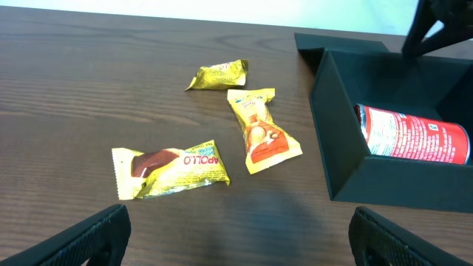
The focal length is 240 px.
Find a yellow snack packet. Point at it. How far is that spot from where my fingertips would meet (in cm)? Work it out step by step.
Where the fingertips would meet: at (235, 218), depth ≈ 9.5 cm
Yellow snack packet: at (170, 171), depth ≈ 23.9 cm
Forward = object depth - fingertip depth = 23.9 - 9.5 = 14.4 cm
Right of the fingertips ≈ -6.7 cm
Down from the fingertips ≈ 0.4 cm
Total distance = sqrt(forward^2 + right^2 + down^2) = sqrt(14.4^2 + (-6.7)^2 + 0.4^2) = 15.9 cm
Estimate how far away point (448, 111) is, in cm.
34.1
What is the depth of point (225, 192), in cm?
25.1
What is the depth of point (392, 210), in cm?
24.8
